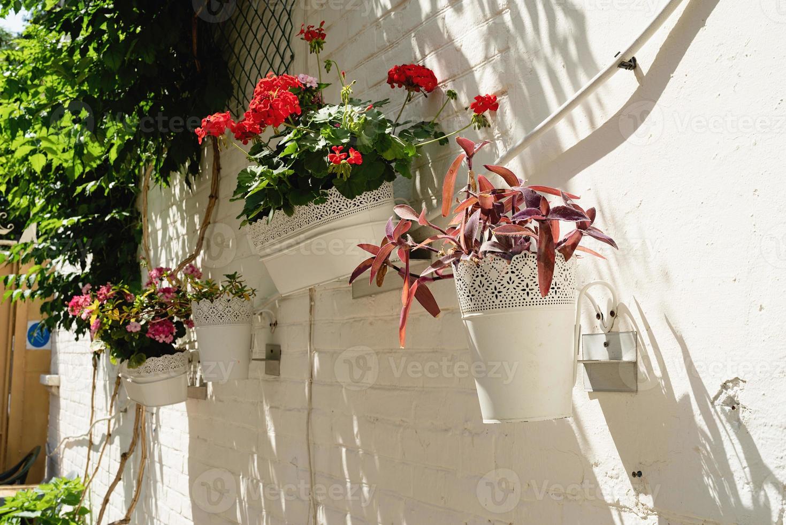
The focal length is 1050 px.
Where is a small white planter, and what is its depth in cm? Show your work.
Position in the image: (519, 337)
Endpoints: (504, 260), (532, 420)
Size in pixels = √((532 − 504)² + (420 − 260)²) = 162 px
Actual size ≈ 15.3 cm
Distance from the camera = focal length × actual size ÷ size in pixels = 1050 × 15.3 ÷ 162 = 99.2 cm
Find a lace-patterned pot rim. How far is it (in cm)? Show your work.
Position in the image: (315, 216)
Endpoints: (249, 238), (392, 190)
Size in pixels = √((392 − 249)² + (238 − 190)²) = 151 px
Actual size ≈ 17.8 cm
Distance from the camera = focal length × actual size ÷ size in pixels = 1050 × 17.8 ÷ 151 = 123.8 cm
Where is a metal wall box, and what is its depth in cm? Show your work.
Position in the image: (610, 362)
Endpoints: (606, 333), (615, 391)
Size in pixels = √((615 − 606)² + (391 − 333)²) = 59 px
Actual size ≈ 5.8 cm
Distance from the camera = focal length × actual size ÷ size in pixels = 1050 × 5.8 ÷ 59 = 103.2 cm
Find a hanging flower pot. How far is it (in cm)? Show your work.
Position in the image: (501, 284)
Endpoints: (456, 140), (548, 419)
Size in pixels = √((548 − 456)² + (419 − 140)²) = 294 px
Actual size ≈ 27.5 cm
Distance from the camera = focal length × actual size ÷ size in pixels = 1050 × 27.5 ÷ 294 = 98.2 cm
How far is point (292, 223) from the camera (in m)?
1.264
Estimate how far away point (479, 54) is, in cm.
123.7
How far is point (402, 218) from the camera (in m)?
1.079
